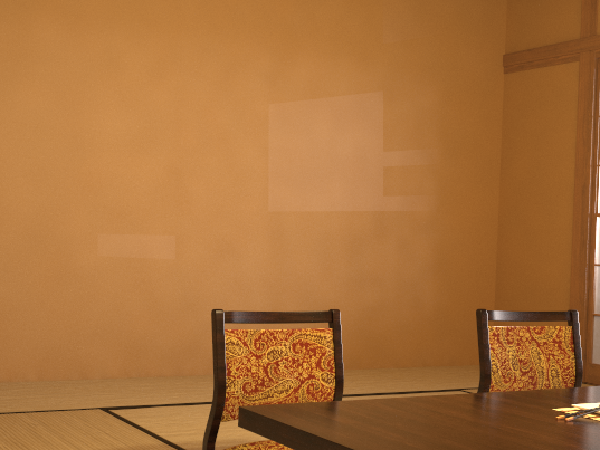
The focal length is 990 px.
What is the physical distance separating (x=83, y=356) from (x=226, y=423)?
1.32 m

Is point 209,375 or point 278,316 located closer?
point 278,316

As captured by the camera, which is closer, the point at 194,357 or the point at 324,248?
the point at 194,357

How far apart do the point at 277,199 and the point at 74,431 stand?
87.8 inches

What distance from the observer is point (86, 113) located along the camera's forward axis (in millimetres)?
5160

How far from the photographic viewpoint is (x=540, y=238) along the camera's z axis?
622 cm

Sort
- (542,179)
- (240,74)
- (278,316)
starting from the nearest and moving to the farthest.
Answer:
(278,316) → (240,74) → (542,179)

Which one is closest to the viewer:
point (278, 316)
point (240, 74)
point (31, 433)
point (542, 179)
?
point (278, 316)

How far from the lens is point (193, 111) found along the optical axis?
215 inches

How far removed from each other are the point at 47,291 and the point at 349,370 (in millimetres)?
1895

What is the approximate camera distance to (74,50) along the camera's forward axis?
5122 mm

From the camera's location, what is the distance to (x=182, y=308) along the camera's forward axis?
5.44 meters

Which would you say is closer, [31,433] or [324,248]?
[31,433]

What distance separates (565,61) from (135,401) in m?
3.37

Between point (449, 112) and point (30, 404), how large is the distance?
3287 millimetres

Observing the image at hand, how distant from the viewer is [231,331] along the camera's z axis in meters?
3.22

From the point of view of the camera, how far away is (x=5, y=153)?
4.96 meters

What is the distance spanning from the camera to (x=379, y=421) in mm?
2382

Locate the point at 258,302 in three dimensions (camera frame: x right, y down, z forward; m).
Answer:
(-0.24, 0.44, 5.68)

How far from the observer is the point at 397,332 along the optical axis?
6168 mm

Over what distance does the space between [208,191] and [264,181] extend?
14.0 inches

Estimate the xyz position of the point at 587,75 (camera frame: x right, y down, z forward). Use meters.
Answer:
(1.73, -0.90, 5.93)

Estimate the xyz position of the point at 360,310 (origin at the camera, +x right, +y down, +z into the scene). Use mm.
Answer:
(368, 524, 6028)
